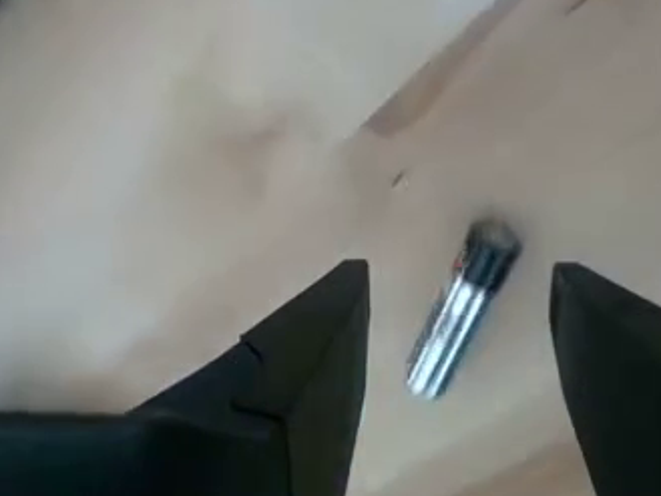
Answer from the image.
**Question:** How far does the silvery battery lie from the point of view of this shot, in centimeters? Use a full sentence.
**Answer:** Relative to the camera, the silvery battery sits at a depth of 17.3 centimetres.

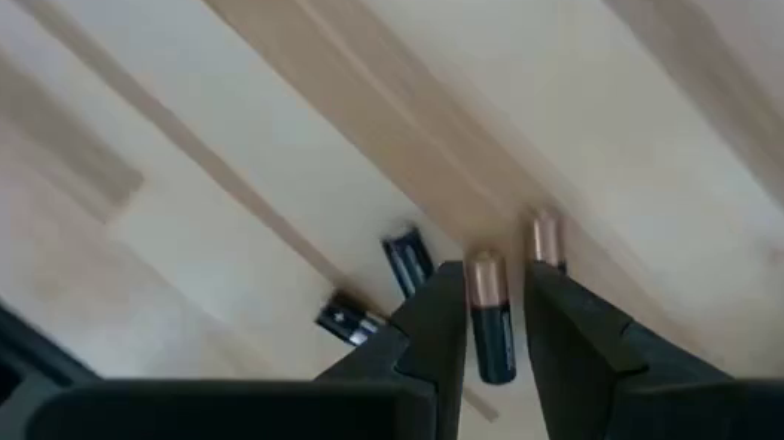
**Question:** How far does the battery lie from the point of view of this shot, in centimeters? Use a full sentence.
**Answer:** Relative to the camera, the battery sits at a depth of 17.6 centimetres.

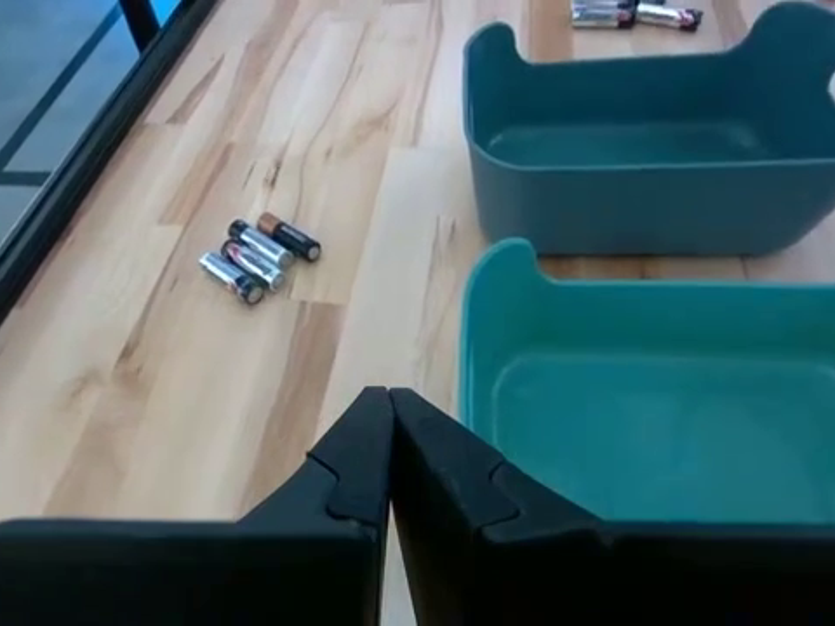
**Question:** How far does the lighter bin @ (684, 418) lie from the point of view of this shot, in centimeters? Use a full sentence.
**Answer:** Relative to the camera, the lighter bin @ (684, 418) sits at a depth of 25.9 centimetres.

